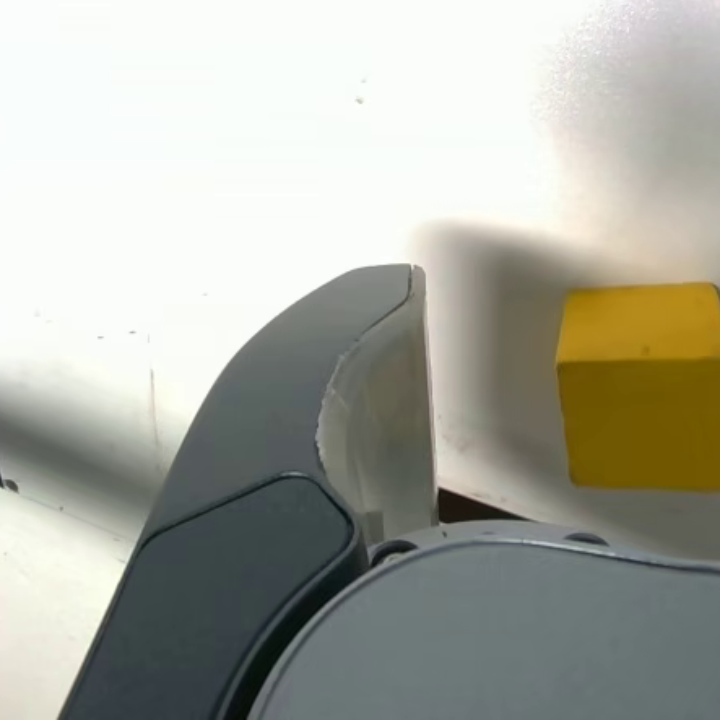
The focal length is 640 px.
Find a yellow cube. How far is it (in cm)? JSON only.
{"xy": [644, 355], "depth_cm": 15.0}
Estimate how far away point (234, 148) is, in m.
0.193
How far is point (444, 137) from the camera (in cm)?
17.4
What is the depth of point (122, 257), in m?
0.227
